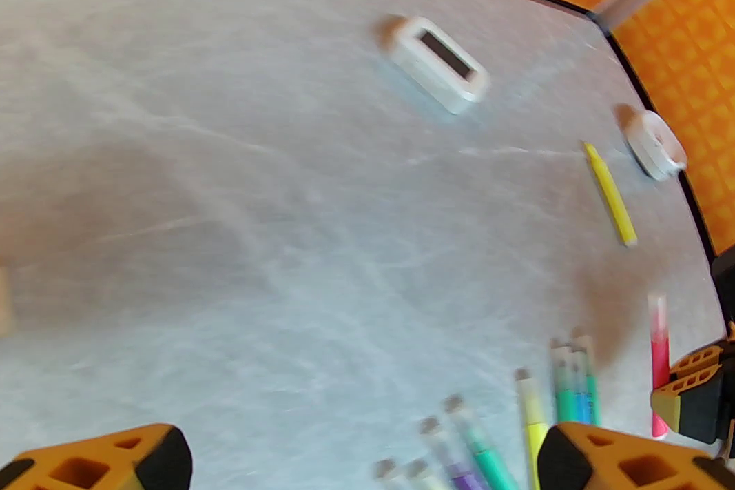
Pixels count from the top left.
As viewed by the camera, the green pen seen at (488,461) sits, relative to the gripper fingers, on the right.
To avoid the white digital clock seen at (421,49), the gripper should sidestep left.
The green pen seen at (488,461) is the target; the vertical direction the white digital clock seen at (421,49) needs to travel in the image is down.
